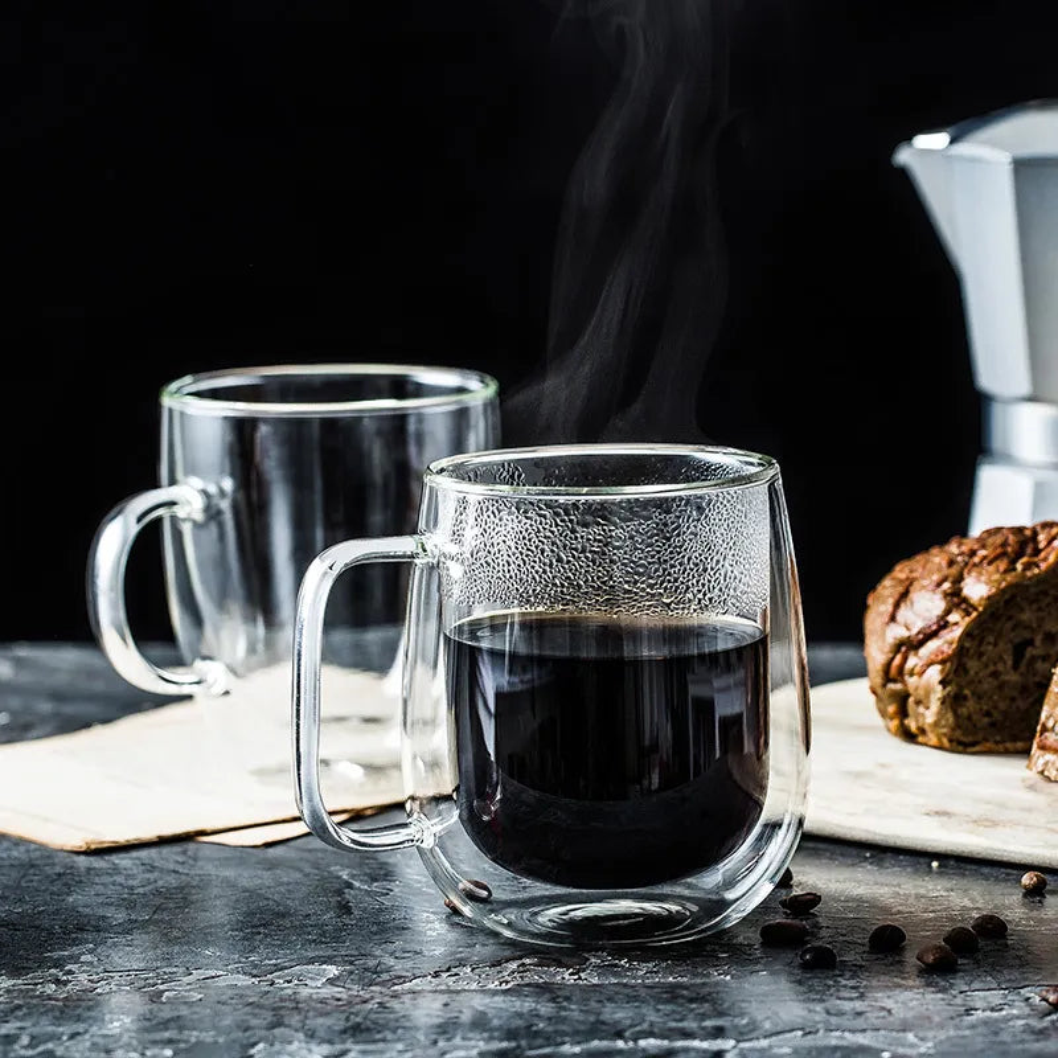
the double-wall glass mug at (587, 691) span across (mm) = 117
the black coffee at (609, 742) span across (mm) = 70
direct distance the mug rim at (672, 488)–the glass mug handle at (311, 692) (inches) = 4
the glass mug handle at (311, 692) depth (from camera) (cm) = 69
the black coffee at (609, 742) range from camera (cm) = 67
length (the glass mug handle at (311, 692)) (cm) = 7
